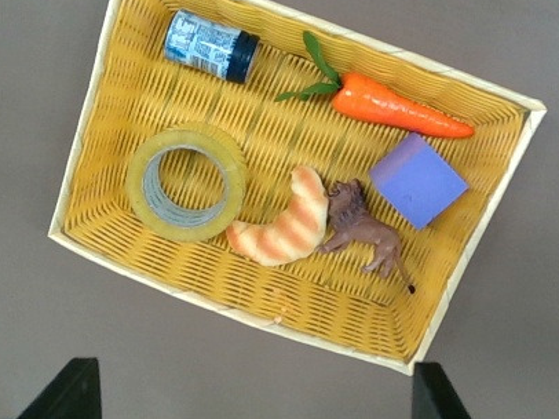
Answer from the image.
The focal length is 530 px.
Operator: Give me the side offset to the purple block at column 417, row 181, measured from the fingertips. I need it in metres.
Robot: 0.123 metres to the right to line up with the purple block at column 417, row 181.
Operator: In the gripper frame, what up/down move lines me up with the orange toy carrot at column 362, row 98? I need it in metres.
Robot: The up/down offset of the orange toy carrot at column 362, row 98 from the tool axis, in the gripper's own frame, is 0.096 metres up.
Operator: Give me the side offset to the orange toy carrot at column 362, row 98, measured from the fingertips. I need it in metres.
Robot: 0.075 metres to the right to line up with the orange toy carrot at column 362, row 98.
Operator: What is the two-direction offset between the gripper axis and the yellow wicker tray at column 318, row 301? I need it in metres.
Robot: The sideways and vertical offset from the gripper's axis to the yellow wicker tray at column 318, row 301 is 0.037 metres to the right and 0.113 metres down.
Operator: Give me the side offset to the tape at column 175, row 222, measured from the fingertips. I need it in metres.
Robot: 0.104 metres to the left to line up with the tape at column 175, row 222.
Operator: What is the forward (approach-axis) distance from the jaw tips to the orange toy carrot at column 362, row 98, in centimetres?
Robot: Approximately 34.2 centimetres.
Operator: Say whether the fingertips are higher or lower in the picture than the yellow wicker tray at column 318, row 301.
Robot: The fingertips are lower in the picture.
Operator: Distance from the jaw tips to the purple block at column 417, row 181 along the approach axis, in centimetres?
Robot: 32.1 centimetres.
